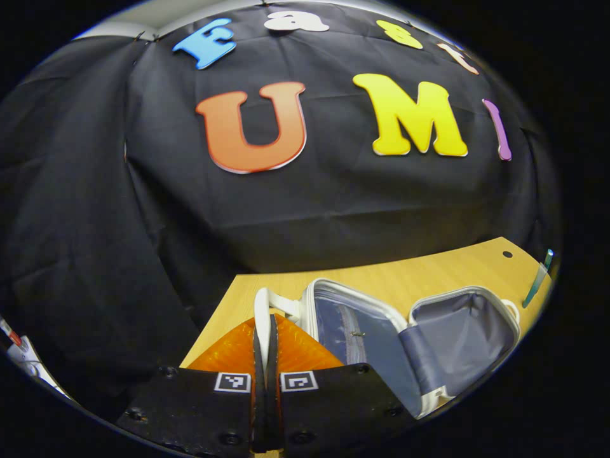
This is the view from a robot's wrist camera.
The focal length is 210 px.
How far is the spot at pixel [322, 352] from where the picture was taken? Measure in cm. Round it.
Answer: 9
Camera distance of the spot at pixel [161, 236]? Measure in cm. Round it.
Answer: 49
What depth would a depth sensor at the camera report for the spot at pixel [343, 170]? Measure in cm. Round it.
Answer: 52
Compute the depth of the spot at pixel [281, 103] in camera coordinates. Measure in cm. Round it.
Answer: 45
Judge whether the spot at pixel [173, 117] lies more than 30 cm away from the camera. Answer yes or no.
Answer: yes
What distance is the spot at pixel [264, 200] from the camera at? Measure in cm. Round it.
Answer: 54
What is the distance between the camera and the spot at pixel [386, 326]? Measure in cm. Round it.
Answer: 24
Next, the distance between the spot at pixel [161, 236] and the spot at pixel [322, 352]. Measure in cm. Round it.
Answer: 59
